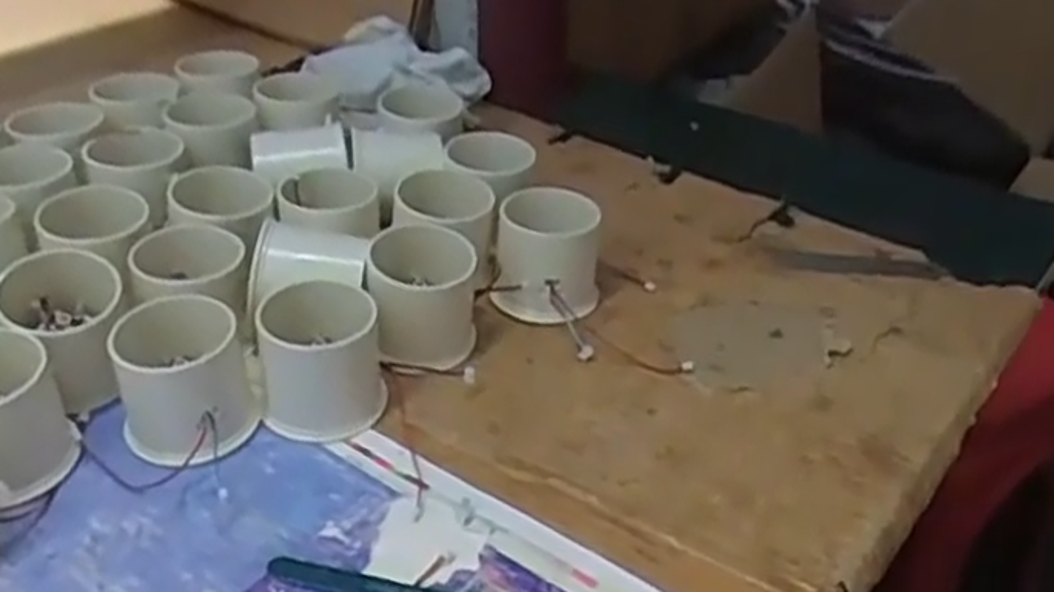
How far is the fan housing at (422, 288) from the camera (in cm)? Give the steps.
Opposite edges: (422, 223), (423, 367)
Real size ≈ 6.8 cm
Size in the image = sqrt((423 - 422)^2 + (367 - 223)^2) = 144 px
Focal length ≈ 1060 px
Distance from the camera = focal length * real size / size in the image = 1060 * 6.8 / 144 = 50.1 cm
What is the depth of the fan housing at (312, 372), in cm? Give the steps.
Opposite edges: (320, 280), (320, 443)
Real size ≈ 7.1 cm
Size in the image = 443 - 280 = 163 px
Distance from the camera = focal length * real size / size in the image = 1060 * 7.1 / 163 = 46.2 cm
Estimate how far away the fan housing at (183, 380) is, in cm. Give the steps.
Opposite edges: (160, 297), (203, 463)
Real size ≈ 7.3 cm
Size in the image = sqrt((203 - 160)^2 + (463 - 297)^2) = 171 px
Distance from the camera = focal length * real size / size in the image = 1060 * 7.3 / 171 = 45.3 cm
